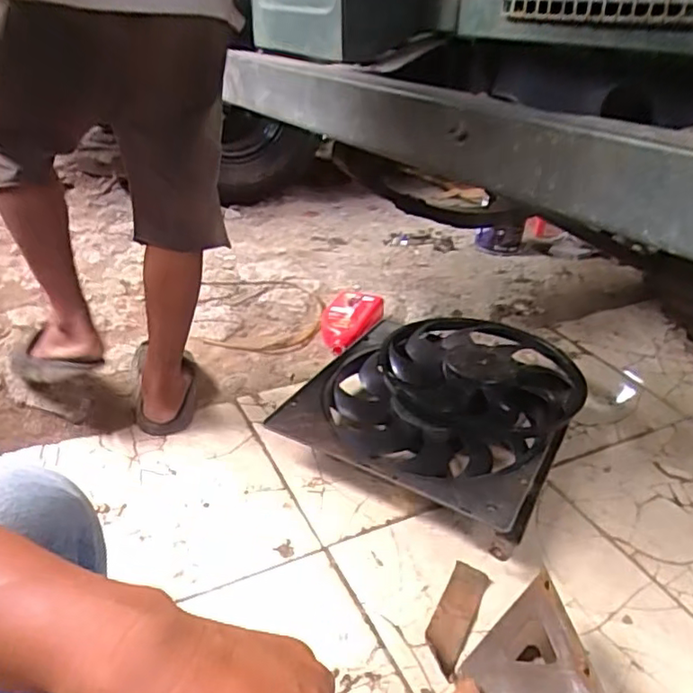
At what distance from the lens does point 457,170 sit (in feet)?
2.568

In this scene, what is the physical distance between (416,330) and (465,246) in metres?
0.631

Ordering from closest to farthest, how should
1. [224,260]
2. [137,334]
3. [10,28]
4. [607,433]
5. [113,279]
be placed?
[10,28] < [607,433] < [137,334] < [113,279] < [224,260]

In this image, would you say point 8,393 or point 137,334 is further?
point 137,334

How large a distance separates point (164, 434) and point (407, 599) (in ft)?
1.677

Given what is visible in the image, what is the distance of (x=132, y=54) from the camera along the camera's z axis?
654 millimetres

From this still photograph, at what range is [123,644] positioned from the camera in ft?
0.739

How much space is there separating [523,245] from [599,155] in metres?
1.208

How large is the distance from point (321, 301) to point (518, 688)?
962 millimetres

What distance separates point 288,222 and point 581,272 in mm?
853

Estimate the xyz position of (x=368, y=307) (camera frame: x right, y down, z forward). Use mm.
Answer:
(49, -84, 1322)

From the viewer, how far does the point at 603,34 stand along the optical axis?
756mm

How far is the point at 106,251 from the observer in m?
1.547

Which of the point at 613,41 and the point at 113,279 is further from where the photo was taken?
the point at 113,279

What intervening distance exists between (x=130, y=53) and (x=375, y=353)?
68.6cm

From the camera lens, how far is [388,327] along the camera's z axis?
1.250 metres

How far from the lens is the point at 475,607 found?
2.600 ft

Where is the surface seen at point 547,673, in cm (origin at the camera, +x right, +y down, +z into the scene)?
(21.5, 35.0, 64.7)

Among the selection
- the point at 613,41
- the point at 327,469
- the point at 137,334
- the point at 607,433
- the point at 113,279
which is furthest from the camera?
the point at 113,279

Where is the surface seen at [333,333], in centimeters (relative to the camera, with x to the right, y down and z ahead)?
(-2.8, -2.6, 125.3)

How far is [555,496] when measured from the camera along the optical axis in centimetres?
97.2

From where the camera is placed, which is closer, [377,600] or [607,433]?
[377,600]

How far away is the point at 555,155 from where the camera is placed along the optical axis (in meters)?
0.647
